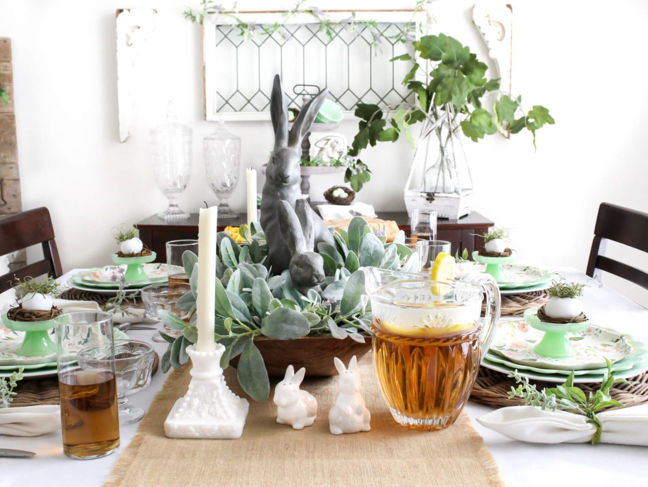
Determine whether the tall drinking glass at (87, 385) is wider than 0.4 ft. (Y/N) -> N.
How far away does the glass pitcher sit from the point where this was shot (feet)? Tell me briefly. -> 4 ft.
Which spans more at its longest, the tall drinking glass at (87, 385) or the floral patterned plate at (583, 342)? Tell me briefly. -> the floral patterned plate
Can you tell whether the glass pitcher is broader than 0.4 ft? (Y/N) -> Y.
